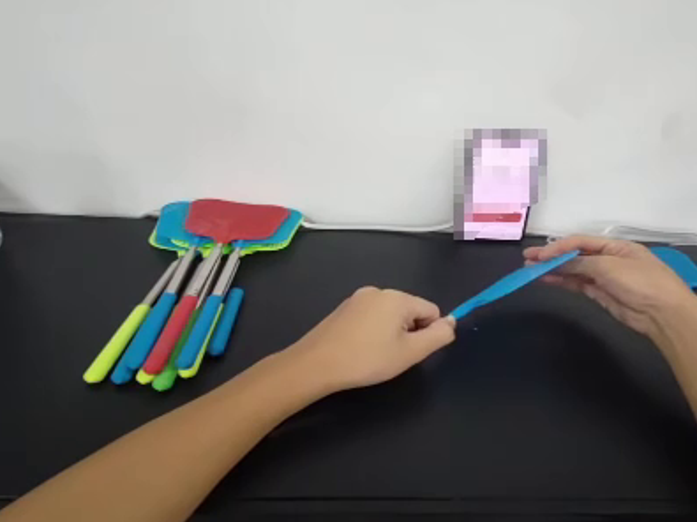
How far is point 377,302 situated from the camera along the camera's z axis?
0.396 m

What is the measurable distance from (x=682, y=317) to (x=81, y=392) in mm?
410

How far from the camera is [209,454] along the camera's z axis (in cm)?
32.3

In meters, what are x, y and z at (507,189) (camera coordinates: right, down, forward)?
(0.174, -0.104, 0.591)

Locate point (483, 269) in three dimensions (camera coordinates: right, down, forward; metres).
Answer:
(0.162, 0.012, 0.664)

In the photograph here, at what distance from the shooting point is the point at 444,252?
670 millimetres

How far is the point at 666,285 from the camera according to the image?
1.257 feet

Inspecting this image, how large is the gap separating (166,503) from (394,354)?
0.156 meters

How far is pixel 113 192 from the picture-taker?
0.657 metres

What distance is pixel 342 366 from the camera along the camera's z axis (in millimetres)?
365

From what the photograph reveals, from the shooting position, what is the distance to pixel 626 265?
404 mm

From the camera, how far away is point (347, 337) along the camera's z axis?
37.4 centimetres

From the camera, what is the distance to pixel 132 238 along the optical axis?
0.605 m

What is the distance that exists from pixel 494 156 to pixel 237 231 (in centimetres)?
28.8

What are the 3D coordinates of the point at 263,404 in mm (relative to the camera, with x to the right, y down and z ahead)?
(-46, 105, 346)
